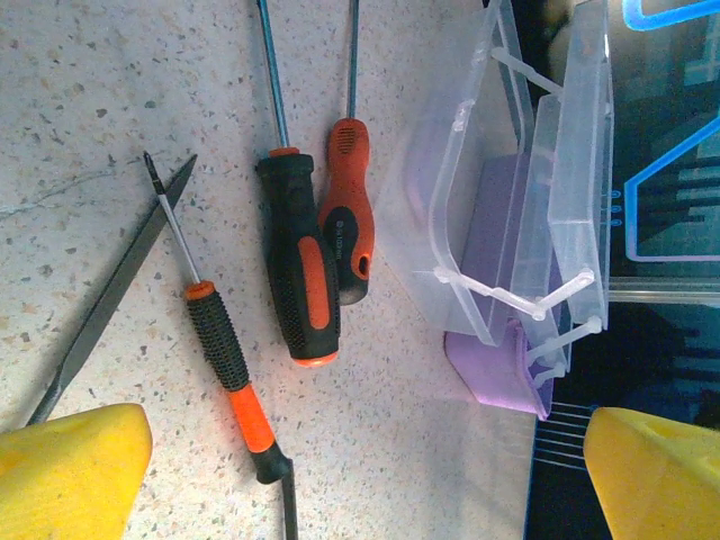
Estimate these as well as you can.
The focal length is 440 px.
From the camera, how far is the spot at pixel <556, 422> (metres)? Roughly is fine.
0.82 m.
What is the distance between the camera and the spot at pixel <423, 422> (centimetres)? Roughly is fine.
The depth is 36 cm.
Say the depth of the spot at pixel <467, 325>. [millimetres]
Looks like 322 mm.
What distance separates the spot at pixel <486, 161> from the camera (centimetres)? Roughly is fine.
That's 49 cm.
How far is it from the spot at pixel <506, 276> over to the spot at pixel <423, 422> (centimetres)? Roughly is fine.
I get 15 cm.
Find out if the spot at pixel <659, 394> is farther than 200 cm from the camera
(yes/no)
No.
